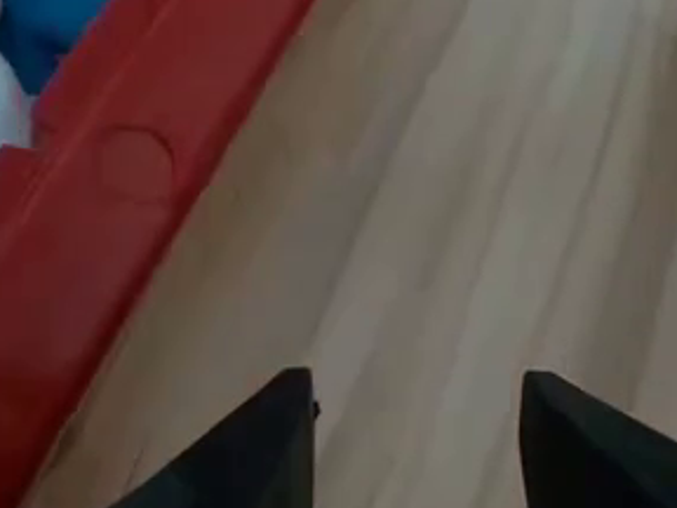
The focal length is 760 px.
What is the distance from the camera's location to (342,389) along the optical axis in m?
0.299

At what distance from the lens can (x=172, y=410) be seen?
0.282m

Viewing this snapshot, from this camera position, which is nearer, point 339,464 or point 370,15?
point 339,464

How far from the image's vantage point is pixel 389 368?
306 millimetres

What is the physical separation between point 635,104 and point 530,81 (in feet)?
0.196

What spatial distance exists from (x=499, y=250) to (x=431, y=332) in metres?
0.053

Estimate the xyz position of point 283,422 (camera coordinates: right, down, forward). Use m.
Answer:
(-0.006, 0.019, 0.088)

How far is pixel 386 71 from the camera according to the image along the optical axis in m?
0.363

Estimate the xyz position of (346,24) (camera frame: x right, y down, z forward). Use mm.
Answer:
(4, -110, 368)

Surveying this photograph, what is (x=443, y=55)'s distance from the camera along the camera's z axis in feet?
1.227

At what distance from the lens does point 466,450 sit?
11.80 inches

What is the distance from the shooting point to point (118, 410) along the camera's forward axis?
27.8cm

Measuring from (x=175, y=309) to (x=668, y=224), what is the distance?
0.237 m

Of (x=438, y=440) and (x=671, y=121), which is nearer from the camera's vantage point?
(x=438, y=440)

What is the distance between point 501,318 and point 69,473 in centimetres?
18.1

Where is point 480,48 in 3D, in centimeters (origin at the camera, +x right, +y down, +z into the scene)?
(7.1, -10.3, 38.2)

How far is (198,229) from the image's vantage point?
0.311m

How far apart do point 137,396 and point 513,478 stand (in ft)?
0.492

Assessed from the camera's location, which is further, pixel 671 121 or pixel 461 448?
pixel 671 121

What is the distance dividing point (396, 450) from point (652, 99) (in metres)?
0.234

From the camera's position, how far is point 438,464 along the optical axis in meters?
0.295
